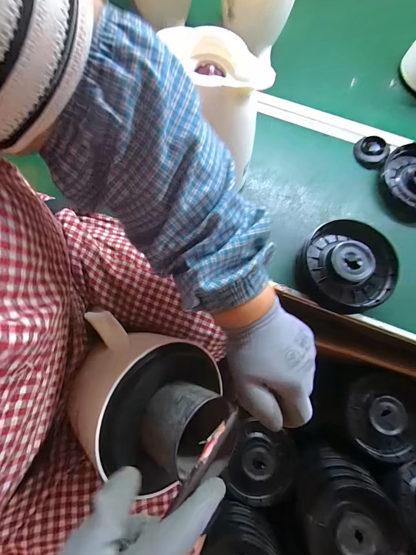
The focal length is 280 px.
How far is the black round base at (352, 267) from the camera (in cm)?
43.0
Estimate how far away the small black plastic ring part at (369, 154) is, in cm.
51.1
